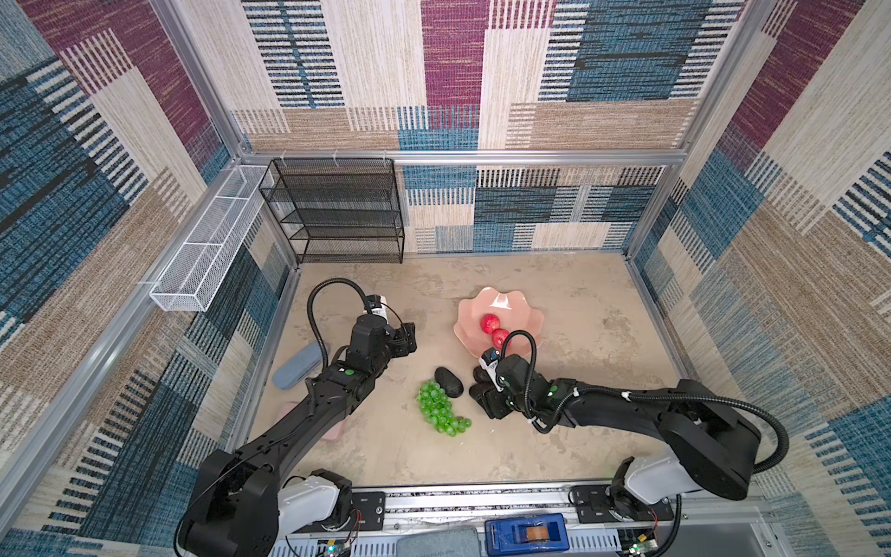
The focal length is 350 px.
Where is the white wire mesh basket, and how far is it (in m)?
(188, 280), 0.718 m
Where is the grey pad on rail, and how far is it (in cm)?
(464, 542), 68.8 cm
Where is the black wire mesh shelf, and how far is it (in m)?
(333, 210), 1.123 m
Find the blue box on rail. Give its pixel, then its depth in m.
(545, 533), 0.673 m
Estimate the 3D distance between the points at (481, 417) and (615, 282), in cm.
64.3
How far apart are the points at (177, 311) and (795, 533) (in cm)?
133.3
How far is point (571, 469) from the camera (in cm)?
80.3
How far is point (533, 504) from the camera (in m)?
0.767
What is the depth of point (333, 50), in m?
0.773
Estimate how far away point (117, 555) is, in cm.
59.5
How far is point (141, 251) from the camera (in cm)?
65.6
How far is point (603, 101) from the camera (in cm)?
87.2
